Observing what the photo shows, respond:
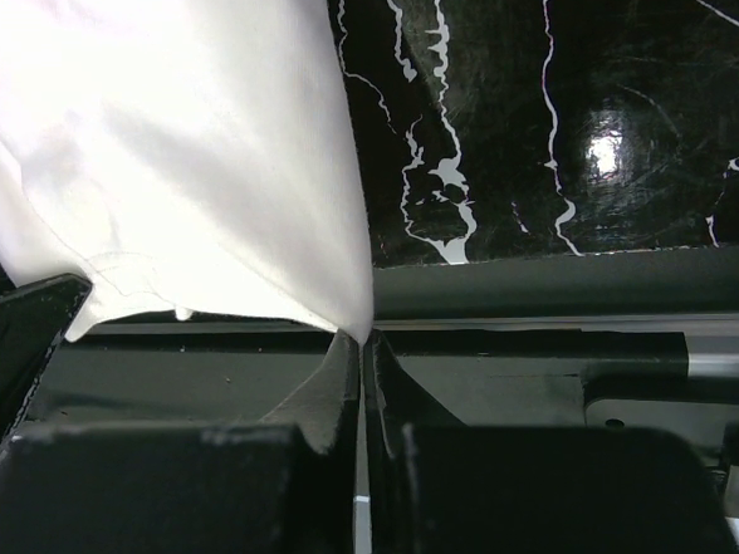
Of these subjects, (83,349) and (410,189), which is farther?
(83,349)

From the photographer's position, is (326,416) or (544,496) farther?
(326,416)

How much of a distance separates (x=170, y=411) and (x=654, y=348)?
0.268 metres

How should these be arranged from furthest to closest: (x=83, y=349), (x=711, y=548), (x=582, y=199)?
(x=83, y=349) → (x=582, y=199) → (x=711, y=548)

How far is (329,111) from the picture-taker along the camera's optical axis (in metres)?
0.133

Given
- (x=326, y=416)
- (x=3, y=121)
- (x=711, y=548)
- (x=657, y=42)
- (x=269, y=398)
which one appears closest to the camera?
(x=711, y=548)

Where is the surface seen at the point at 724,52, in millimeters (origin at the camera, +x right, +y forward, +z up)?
(79, 108, 50)

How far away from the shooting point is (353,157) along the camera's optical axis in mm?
138

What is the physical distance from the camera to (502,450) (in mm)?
33

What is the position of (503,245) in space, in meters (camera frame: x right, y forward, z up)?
(0.043, 0.157, 0.010)

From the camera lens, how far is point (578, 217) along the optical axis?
14.3cm

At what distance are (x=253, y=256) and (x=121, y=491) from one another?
0.432 feet

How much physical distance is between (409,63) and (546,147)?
4.3cm

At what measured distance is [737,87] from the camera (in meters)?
0.111

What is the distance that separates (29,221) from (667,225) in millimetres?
241

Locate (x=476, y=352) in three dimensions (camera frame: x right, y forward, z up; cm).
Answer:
(4.2, 19.1, -2.9)

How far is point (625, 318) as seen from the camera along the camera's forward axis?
6.68 inches

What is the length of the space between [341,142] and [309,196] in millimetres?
19

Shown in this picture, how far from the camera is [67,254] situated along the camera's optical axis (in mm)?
210

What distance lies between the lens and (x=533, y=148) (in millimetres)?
135

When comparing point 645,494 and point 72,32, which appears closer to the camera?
point 645,494

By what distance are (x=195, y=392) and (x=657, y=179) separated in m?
0.249

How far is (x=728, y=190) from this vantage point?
12.6cm
